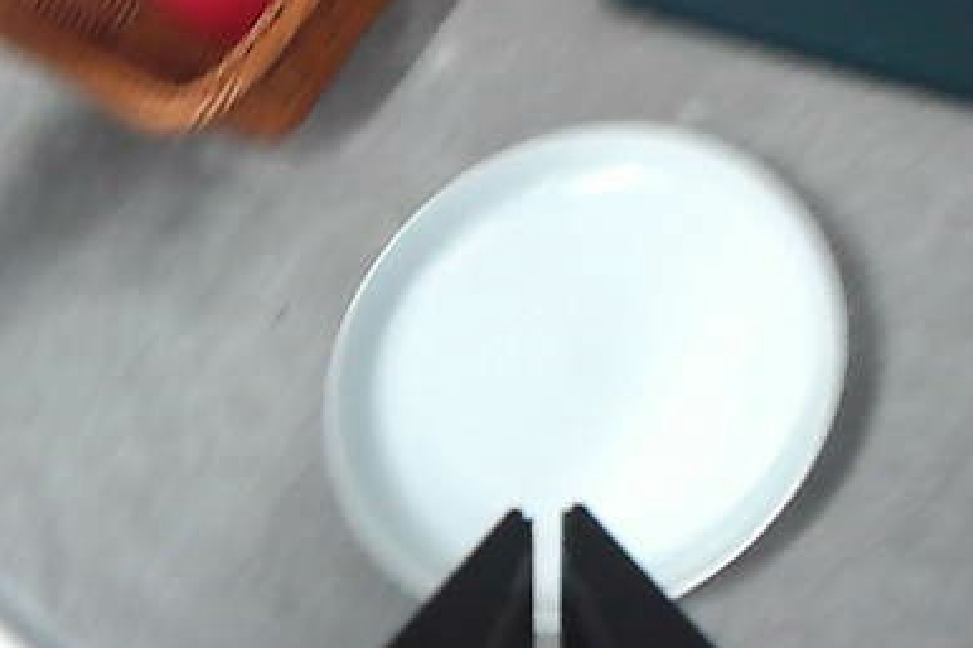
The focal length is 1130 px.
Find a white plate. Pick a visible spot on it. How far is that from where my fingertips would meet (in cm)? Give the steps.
Where the fingertips would meet: pixel (550, 544), depth ≈ 12.3 cm
White plate: pixel (603, 324), depth ≈ 40.7 cm
Ahead = object depth − fingertip depth = 40.7 − 12.3 = 28.4 cm
Right of the fingertips ≈ 2.1 cm
Down from the fingertips ≈ -1.1 cm
Total distance = √(ahead² + right² + down²) = √(28.4² + 2.1² + (-1.1)²) = 28.5 cm
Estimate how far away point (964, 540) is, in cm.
33.3
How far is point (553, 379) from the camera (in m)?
0.41
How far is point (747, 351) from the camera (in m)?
0.38
